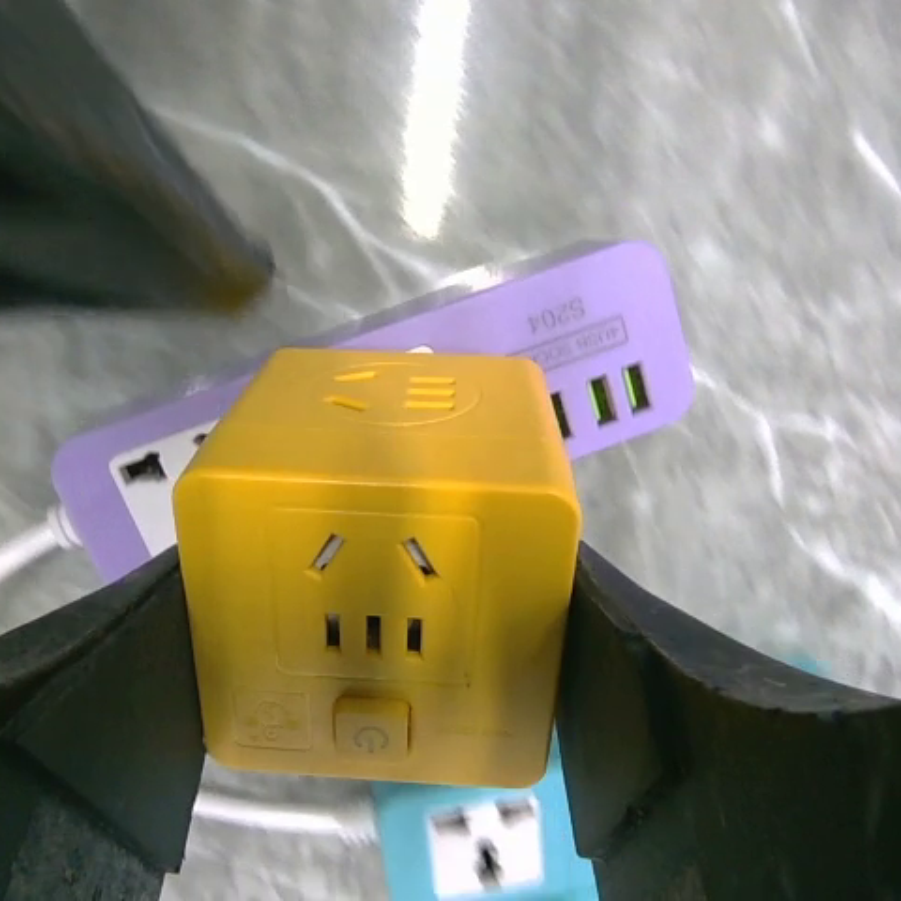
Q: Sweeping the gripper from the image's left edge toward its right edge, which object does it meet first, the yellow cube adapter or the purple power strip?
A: the yellow cube adapter
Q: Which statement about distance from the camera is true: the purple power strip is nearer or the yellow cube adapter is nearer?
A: the yellow cube adapter is nearer
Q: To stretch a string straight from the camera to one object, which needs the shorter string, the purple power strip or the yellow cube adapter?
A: the yellow cube adapter
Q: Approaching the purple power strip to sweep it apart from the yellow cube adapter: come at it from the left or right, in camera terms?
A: left
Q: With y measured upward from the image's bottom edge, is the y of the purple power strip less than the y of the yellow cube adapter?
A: no
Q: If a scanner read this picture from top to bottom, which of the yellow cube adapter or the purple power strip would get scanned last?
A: the yellow cube adapter
